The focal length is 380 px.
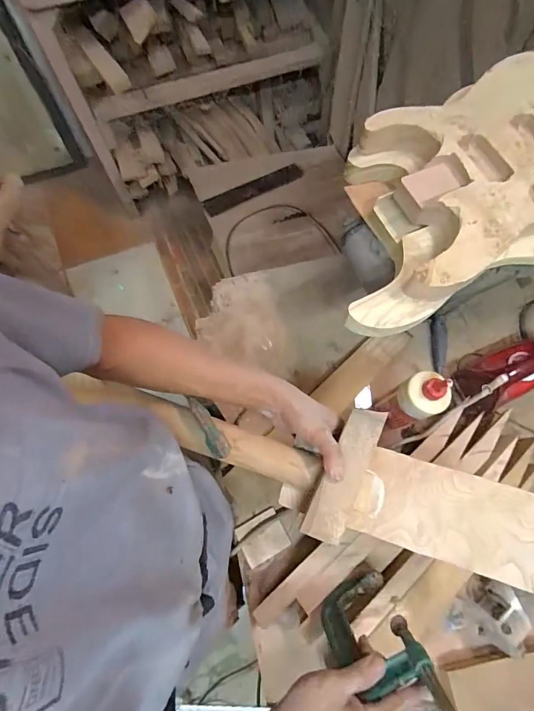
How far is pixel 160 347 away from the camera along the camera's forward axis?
1.440 ft

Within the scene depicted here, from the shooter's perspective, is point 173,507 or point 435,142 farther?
point 435,142

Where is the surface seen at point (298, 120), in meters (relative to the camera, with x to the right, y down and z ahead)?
(0.145, -1.064, 1.636)

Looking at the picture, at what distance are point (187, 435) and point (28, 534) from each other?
0.28 meters

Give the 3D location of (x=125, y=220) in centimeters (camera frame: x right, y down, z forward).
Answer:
(-59.2, -57.9, 158.7)

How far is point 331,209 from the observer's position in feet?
4.43

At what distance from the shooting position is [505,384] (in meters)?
0.65

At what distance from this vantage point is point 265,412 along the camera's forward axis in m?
0.51

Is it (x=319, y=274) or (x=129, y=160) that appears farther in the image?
(x=129, y=160)

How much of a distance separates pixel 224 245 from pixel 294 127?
74.6 cm

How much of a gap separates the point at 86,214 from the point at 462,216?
154.2 centimetres

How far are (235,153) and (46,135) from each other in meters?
0.83

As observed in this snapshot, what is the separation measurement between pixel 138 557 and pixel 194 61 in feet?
4.64

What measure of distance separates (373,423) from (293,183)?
1.13m

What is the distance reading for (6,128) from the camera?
1546 mm

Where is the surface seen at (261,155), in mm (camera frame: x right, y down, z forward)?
(-15, -766, 1391)

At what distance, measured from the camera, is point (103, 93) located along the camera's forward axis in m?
1.15

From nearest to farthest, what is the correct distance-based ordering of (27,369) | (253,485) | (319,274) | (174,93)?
(27,369) → (253,485) → (319,274) → (174,93)

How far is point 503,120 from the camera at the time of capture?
0.49 m

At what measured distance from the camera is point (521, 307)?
82.0 cm

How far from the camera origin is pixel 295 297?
80.1 cm

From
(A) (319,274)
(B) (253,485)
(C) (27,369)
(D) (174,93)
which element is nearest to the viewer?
(C) (27,369)
